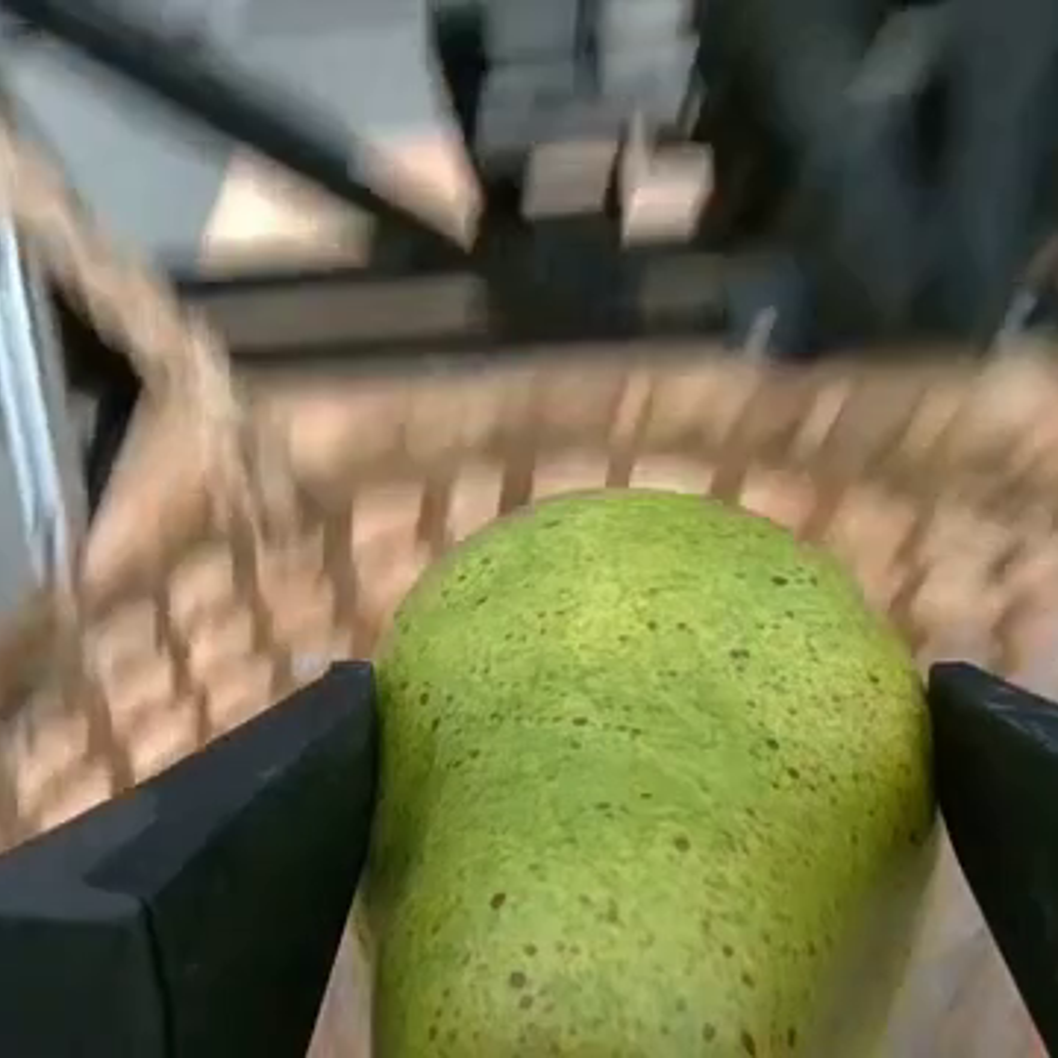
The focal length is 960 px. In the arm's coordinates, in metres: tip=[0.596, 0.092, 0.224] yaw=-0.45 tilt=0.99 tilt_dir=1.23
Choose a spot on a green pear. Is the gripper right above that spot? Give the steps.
Green pear: pixel (642, 768)
Spot straight below the gripper: (669, 699)
Gap right in the picture: about -0.001 m
Gap up in the picture: about -0.016 m
Picture right, in the arm's axes = (cos(yaw), sin(yaw)) = (cos(-0.45), sin(-0.45)) = (0.900, -0.435)
Picture up, in the arm's axes = (-sin(yaw), cos(yaw)) = (0.435, 0.900)
Move = gap right * picture right + gap up * picture up = -0.001 * (0.900, -0.435) + (-0.016) * (0.435, 0.900) = (-0.008, -0.014) m
Target = tip + move = (0.596, 0.092) + (-0.008, -0.014) = (0.588, 0.078) m
Distance to move = sqrt((-0.008)^2 + (-0.014)^2) = 0.016 m
Lined up (within 0.02 m)? 0.016 < 0.02, so yes
